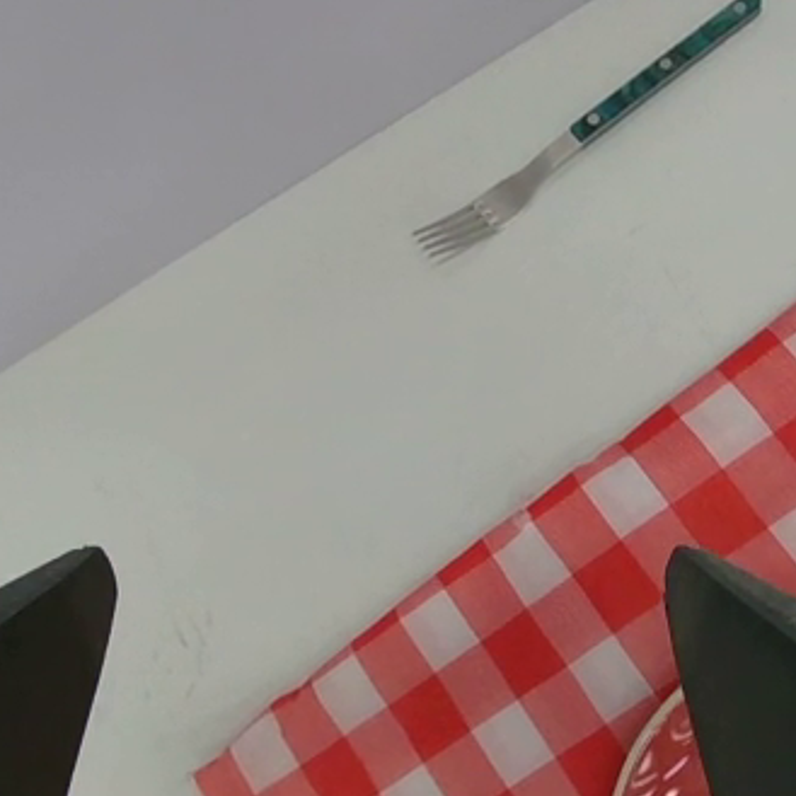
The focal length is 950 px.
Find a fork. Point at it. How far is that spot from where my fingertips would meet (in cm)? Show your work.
Where the fingertips would meet: pixel (384, 567), depth ≈ 14.9 cm
Fork: pixel (473, 223), depth ≈ 52.5 cm
Forward = object depth - fingertip depth = 52.5 - 14.9 = 37.6 cm
Right of the fingertips ≈ 4.5 cm
Down from the fingertips ≈ -14.6 cm
Straight-line distance = sqrt(forward^2 + right^2 + down^2) = sqrt(37.6^2 + 4.5^2 + (-14.6)^2) = 40.6 cm
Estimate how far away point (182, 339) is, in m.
0.586
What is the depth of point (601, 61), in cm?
52.0
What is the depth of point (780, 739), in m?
0.105
